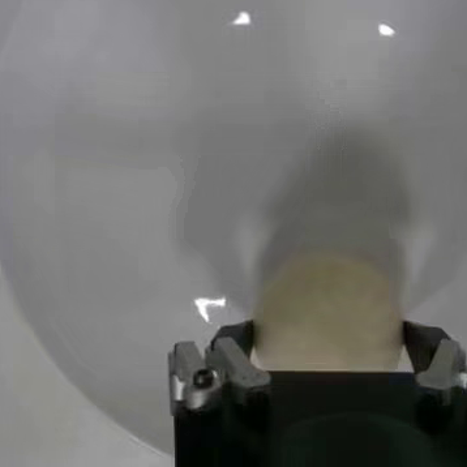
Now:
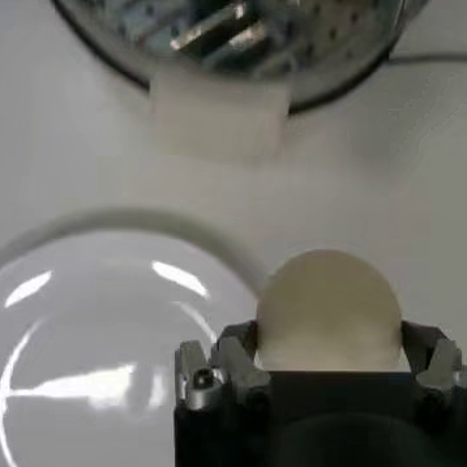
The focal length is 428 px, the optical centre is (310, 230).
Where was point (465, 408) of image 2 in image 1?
on the gripper
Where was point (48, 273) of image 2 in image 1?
out of view
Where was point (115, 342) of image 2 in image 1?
[291, 88]
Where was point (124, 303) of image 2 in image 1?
[304, 16]
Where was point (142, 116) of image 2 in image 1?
out of view
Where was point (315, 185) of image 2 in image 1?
out of view
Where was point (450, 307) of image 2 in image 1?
out of view
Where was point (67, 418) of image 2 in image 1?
[220, 216]
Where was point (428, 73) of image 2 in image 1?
out of view
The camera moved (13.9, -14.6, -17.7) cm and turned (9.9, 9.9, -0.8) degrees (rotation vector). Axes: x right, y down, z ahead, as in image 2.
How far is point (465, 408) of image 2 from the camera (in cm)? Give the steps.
Match in image 1: it moves with the camera, so can't triangulate
Depth ~ 14.9 cm
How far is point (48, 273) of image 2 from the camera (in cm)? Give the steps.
Match in image 1: out of view, so can't triangulate
Depth ~ 39.6 cm
